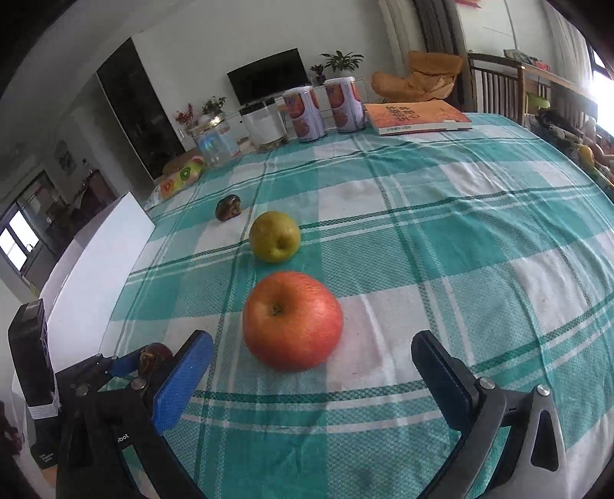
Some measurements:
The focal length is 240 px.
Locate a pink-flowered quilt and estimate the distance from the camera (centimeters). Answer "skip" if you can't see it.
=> skip
Where in the image do you see a red apple, and how far from the camera (in centimeters)? Answer "skip" if you can't see it.
=> (292, 321), 12.6 centimetres
More than 2 centimetres wide: is that true of the yellow-green apple? Answer yes or no. Answer "skip" if you can't see it.
=> Yes.
